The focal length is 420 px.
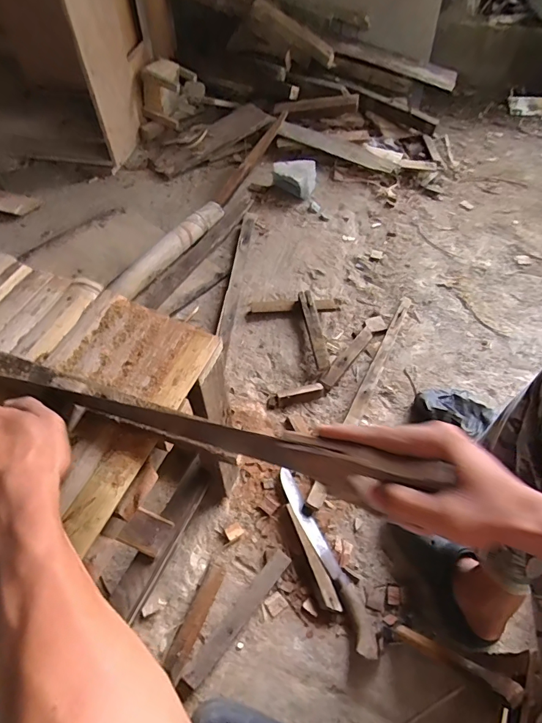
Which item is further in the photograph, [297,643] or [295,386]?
[295,386]

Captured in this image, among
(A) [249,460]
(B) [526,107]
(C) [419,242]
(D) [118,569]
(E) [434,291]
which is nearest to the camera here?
(D) [118,569]

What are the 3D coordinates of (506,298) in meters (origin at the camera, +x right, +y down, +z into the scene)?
(0.662, -0.173, 1.175)

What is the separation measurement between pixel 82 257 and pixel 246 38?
973mm

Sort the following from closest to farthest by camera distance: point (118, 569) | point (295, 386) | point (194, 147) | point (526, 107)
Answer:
point (118, 569), point (295, 386), point (194, 147), point (526, 107)

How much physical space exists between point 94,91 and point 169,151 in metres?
0.251

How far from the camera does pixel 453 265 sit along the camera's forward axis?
1.224m

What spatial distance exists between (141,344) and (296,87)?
1397mm

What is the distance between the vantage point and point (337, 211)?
1.308 metres

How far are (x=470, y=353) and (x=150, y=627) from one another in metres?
0.917

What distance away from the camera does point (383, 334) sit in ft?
3.468

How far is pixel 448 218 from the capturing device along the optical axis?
4.457ft

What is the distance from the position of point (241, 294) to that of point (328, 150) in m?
0.646

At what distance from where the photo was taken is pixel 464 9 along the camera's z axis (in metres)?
1.774

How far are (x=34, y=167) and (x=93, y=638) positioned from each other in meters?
1.605

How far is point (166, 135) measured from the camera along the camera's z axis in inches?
59.61

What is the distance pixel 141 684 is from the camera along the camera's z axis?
0.621 ft

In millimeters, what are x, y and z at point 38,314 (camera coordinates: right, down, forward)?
(-274, -53, 503)

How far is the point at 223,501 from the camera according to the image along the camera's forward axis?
78.0 cm

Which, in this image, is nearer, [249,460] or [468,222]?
[249,460]

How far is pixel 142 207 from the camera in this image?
1310 millimetres

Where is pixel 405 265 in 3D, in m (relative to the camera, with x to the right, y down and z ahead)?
(0.389, -0.270, 1.218)

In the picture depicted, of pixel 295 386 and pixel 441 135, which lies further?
pixel 441 135
